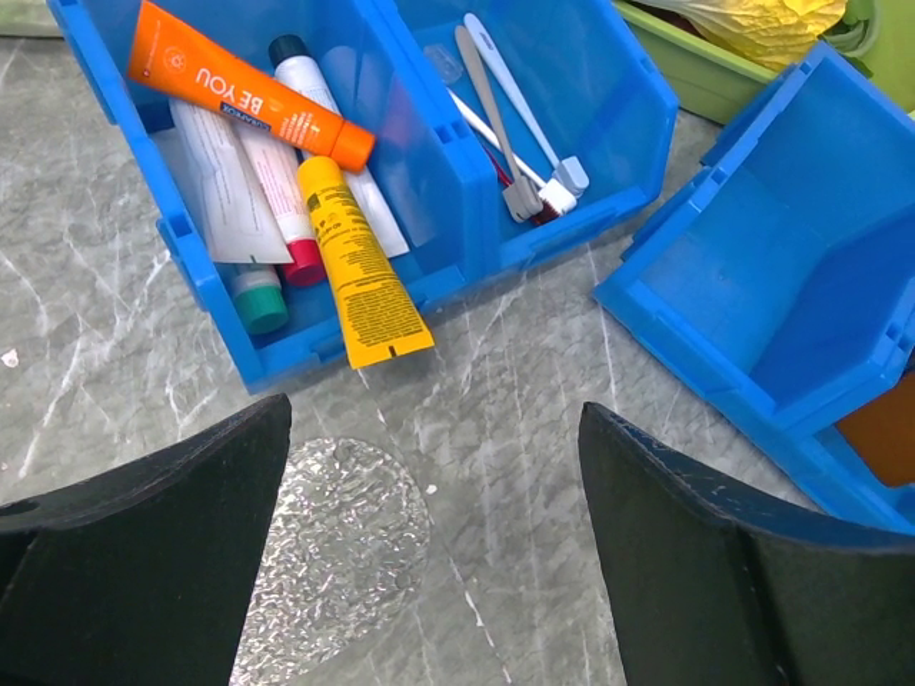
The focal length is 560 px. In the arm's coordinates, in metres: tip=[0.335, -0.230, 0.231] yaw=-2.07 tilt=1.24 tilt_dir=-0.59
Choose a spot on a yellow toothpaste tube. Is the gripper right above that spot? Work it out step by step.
Yellow toothpaste tube: at (382, 325)
Spot straight below the gripper: (360, 490)
Offset right in the picture ≈ -0.001 m
Offset up in the picture ≈ 0.079 m
Picture right, in the arm's axes = (cos(yaw), sin(yaw)) = (cos(-2.07), sin(-2.07)) = (-0.479, -0.878)
Picture up, in the arm's axes = (-sin(yaw), cos(yaw)) = (0.878, -0.479)
Move = offset right * picture right + offset up * picture up = -0.001 * (-0.479, -0.878) + 0.079 * (0.878, -0.479) = (0.070, -0.037) m
Target = tip + move = (0.335, -0.230) + (0.070, -0.037) = (0.405, -0.267) m
Distance to move = sqrt(0.070^2 + (-0.037)^2) = 0.079 m
Lined up (within 0.02 m)? 0.079 >= 0.02, so no
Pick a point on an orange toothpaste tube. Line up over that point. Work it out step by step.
Orange toothpaste tube: at (176, 60)
Spot straight below the gripper: (360, 490)
Offset right in the picture ≈ -0.132 m
Offset up in the picture ≈ 0.236 m
Picture right, in the arm's axes = (cos(yaw), sin(yaw)) = (cos(-2.07), sin(-2.07)) = (-0.479, -0.878)
Picture up, in the arm's axes = (-sin(yaw), cos(yaw)) = (0.878, -0.479)
Move = offset right * picture right + offset up * picture up = -0.132 * (-0.479, -0.878) + 0.236 * (0.878, -0.479) = (0.270, 0.003) m
Target = tip + move = (0.335, -0.230) + (0.270, 0.003) = (0.605, -0.227) m
Distance to move = sqrt(0.270^2 + 0.003^2) = 0.270 m
Already lined up (within 0.02 m)? 0.270 >= 0.02, so no
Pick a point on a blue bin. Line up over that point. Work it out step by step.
Blue bin: at (767, 285)
Spot straight below the gripper: (360, 490)
Offset right in the picture ≈ 0.324 m
Offset up in the picture ≈ 0.177 m
Picture right, in the arm's axes = (cos(yaw), sin(yaw)) = (cos(-2.07), sin(-2.07)) = (-0.479, -0.878)
Picture up, in the arm's axes = (-sin(yaw), cos(yaw)) = (0.878, -0.479)
Move = offset right * picture right + offset up * picture up = 0.324 * (-0.479, -0.878) + 0.177 * (0.878, -0.479) = (0.000, -0.369) m
Target = tip + move = (0.335, -0.230) + (0.000, -0.369) = (0.335, -0.599) m
Distance to move = sqrt(0.000^2 + (-0.369)^2) = 0.369 m
Already lined up (within 0.02 m)? 0.369 >= 0.02, so no
